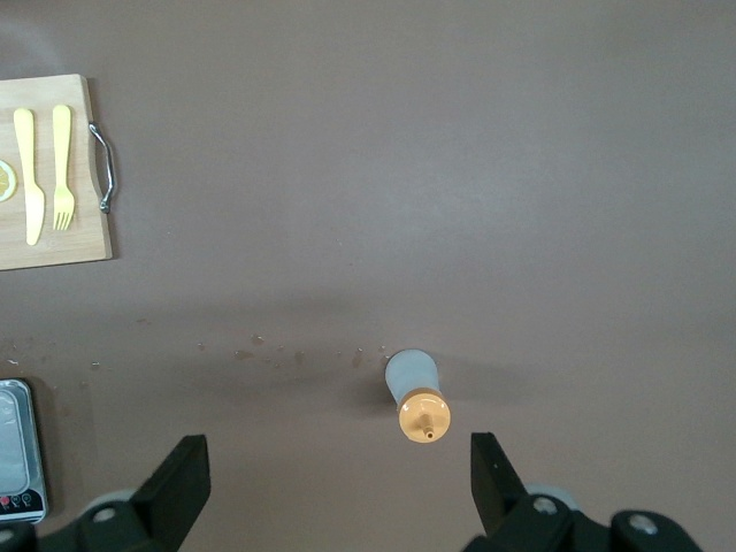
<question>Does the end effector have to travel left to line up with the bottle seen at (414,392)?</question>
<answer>no</answer>
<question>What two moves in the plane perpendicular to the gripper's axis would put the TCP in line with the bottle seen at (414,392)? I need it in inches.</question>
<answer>Move 2.3 in right and 3.8 in down.</answer>
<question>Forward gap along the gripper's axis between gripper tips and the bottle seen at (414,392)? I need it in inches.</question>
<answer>The bottle seen at (414,392): 11.7 in.</answer>
